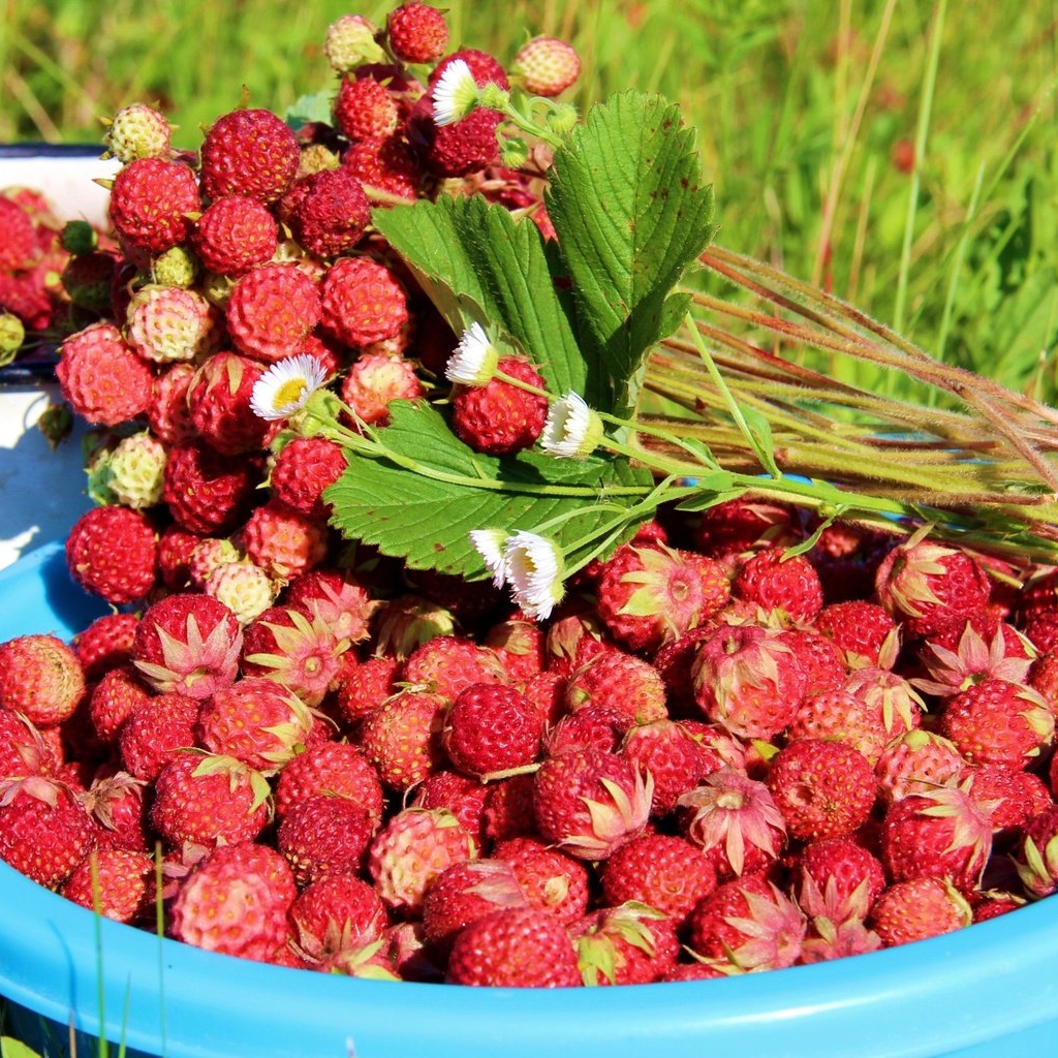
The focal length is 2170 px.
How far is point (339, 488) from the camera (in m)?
0.292
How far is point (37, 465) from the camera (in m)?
0.367
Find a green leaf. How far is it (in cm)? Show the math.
Pixel: (474, 496)
Edge pixels: (329, 488), (641, 499)
Size in pixels = sqrt((641 - 329)^2 + (499 - 488)^2) = 312 px
Real size: about 4.3 cm
Depth = focal length * real size / size in pixels = 2170 * 4.3 / 312 = 29.9 cm
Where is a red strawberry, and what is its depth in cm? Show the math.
Pixel: (515, 951)
Edge pixels: (452, 951), (573, 951)
Size in pixels = 573 - 452 = 121 px
Real size: about 1.4 cm
Depth = focal length * real size / size in pixels = 2170 * 1.4 / 121 = 25.1 cm
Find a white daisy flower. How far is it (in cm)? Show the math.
Pixel: (534, 572)
Edge pixels: (522, 529), (546, 618)
Size in pixels = sqrt((546 - 522)^2 + (618 - 529)^2) = 92 px
Real size: about 1.2 cm
Depth = focal length * real size / size in pixels = 2170 * 1.2 / 92 = 28.3 cm
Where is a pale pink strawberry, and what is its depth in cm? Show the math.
Pixel: (658, 594)
Edge pixels: (597, 604), (727, 581)
Size in pixels = sqrt((727 - 597)^2 + (604 - 581)^2) = 132 px
Real size: about 1.8 cm
Depth = focal length * real size / size in pixels = 2170 * 1.8 / 132 = 29.6 cm
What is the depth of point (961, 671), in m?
0.303
